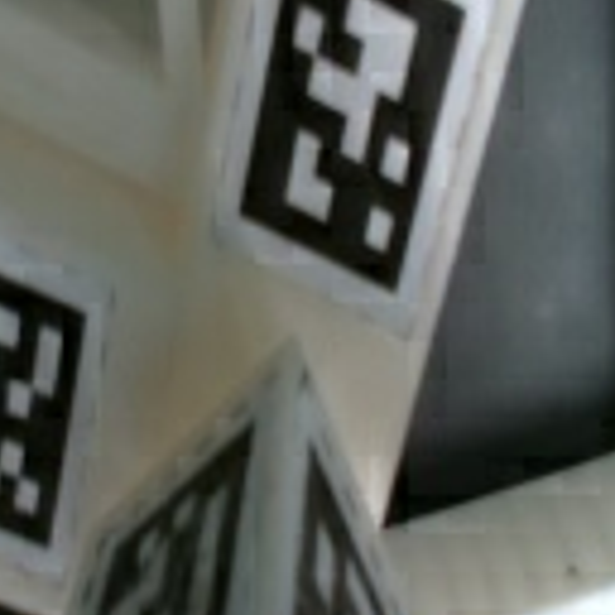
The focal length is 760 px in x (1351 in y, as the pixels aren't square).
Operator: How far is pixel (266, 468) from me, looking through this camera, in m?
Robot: roughly 0.074m
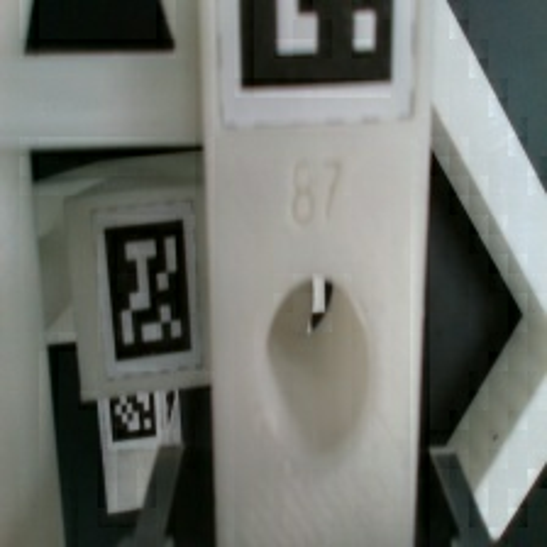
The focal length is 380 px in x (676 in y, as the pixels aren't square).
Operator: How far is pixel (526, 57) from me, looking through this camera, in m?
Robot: roughly 0.195m
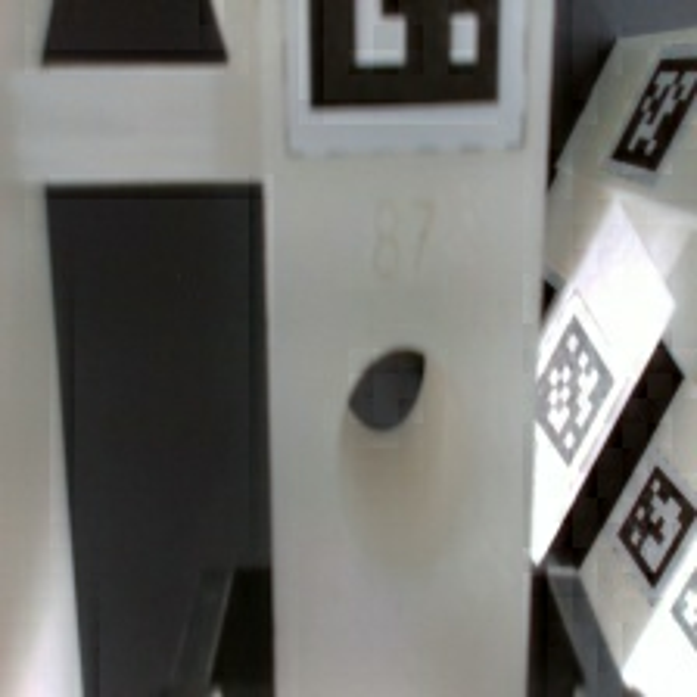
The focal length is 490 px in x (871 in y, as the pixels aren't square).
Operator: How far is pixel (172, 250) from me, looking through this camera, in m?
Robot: roughly 0.163m
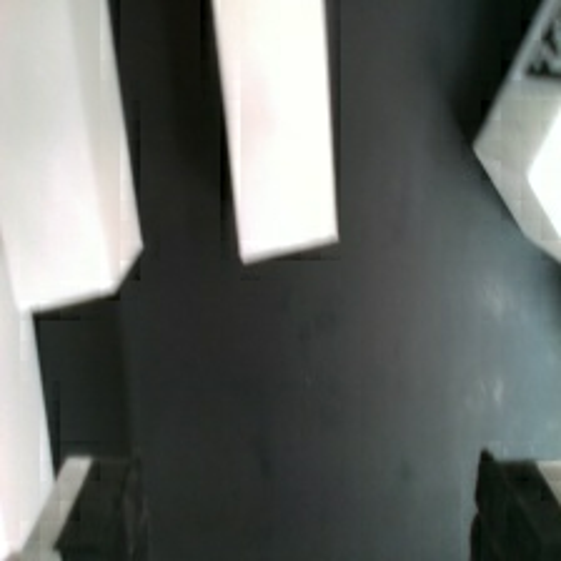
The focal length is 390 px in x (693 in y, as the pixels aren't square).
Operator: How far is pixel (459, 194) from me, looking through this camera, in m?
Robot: roughly 0.156m
